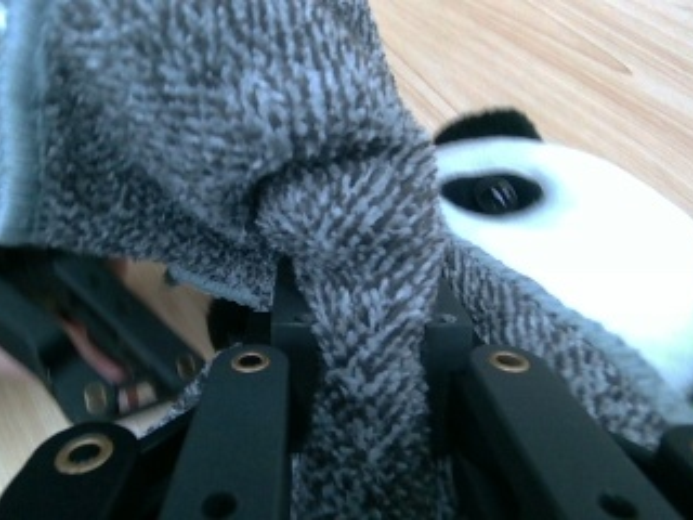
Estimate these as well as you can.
Q: please estimate depth for pixel 395,404
A: 7.5 cm
Q: distance camera pixel 325,63
A: 7.0 cm
Q: Based on this photo, what's the distance between pixel 395,118 and pixel 267,131?
A: 2.1 cm
Q: Say how far pixel 440,492 is from pixel 382,289.
A: 3.5 cm
Q: Measure how far pixel 325,63 and pixel 455,399 are from each other.
A: 5.7 cm
Q: Find the depth of pixel 267,131.
A: 7.0 cm
Q: How far is pixel 455,399 from me, looking through this camera?
A: 7.8 cm
